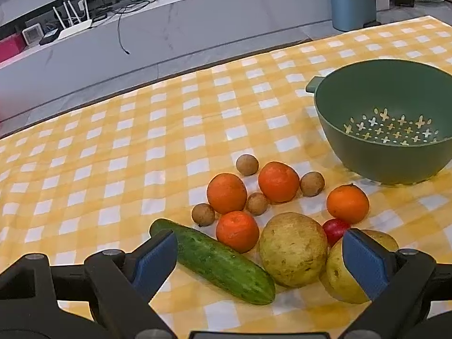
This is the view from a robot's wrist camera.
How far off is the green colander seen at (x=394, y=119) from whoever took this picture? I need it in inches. 19.3 in
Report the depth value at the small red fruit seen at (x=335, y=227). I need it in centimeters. 34.2 cm
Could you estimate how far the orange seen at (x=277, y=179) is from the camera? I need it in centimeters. 38.5 cm
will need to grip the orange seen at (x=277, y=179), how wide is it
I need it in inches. 1.9 in
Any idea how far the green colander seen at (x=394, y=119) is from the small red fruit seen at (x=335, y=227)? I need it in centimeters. 22.5 cm
